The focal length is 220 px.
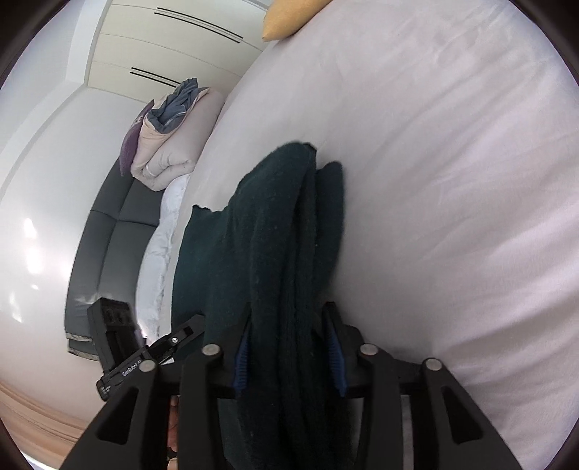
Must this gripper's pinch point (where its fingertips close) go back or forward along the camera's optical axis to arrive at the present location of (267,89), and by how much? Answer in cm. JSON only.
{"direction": "forward", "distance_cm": 31.2}

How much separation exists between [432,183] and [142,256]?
151.5 cm

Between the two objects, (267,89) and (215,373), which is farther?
(267,89)

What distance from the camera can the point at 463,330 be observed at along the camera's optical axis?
0.235 ft

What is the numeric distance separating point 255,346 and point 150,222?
1.552 meters

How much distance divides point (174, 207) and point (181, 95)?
0.675m

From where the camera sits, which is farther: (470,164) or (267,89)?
(267,89)

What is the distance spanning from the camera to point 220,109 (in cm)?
114.0

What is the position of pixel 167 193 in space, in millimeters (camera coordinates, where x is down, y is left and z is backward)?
(-346, 772, -1182)

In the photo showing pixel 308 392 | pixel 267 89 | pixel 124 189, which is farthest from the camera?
pixel 124 189

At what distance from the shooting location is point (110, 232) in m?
1.116

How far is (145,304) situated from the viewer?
852 millimetres

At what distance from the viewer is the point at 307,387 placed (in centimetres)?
8.7

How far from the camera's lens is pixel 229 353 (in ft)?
0.249

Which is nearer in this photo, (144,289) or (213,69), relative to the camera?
(144,289)

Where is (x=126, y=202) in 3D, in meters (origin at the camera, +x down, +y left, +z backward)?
(-0.335, 1.169, -1.218)

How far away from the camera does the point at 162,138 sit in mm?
917

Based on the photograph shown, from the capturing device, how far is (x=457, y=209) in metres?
0.077

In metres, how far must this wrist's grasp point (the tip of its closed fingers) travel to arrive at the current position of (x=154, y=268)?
1.046

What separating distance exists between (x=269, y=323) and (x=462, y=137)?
12.6 cm

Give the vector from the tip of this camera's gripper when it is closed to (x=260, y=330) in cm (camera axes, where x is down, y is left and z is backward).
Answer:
(-0.1, 1.6, 3.5)

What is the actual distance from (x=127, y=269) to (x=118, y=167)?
2.511 ft

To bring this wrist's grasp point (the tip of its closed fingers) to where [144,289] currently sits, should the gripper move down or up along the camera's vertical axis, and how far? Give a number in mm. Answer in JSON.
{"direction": "down", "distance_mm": 156}

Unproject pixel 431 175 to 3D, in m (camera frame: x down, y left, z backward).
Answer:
(-0.036, -0.067, -0.088)

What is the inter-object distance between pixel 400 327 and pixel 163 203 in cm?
144.0

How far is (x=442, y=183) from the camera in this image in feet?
0.272

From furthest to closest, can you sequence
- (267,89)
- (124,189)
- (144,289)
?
(124,189), (144,289), (267,89)
